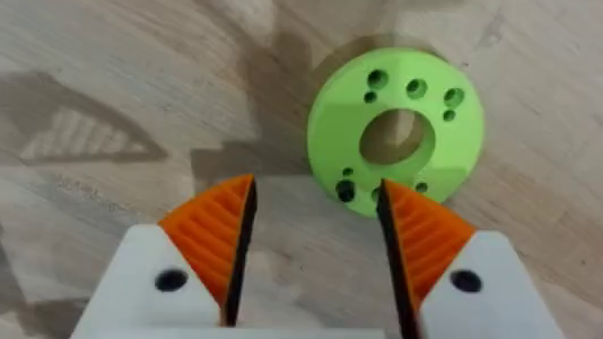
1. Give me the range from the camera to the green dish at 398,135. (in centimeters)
23 cm
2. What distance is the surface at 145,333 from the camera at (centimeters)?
10 cm
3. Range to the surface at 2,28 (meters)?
0.20 m
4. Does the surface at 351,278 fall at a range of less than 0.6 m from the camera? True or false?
true
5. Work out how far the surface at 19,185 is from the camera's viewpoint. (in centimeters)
23 cm
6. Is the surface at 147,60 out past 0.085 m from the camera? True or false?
true
